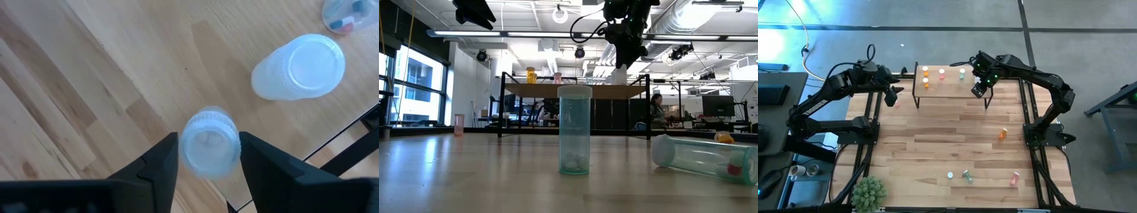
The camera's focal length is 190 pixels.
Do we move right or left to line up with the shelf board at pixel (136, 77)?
left
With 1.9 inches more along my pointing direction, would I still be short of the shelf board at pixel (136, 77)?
Yes.
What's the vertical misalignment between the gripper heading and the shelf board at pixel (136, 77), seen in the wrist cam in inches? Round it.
up 1
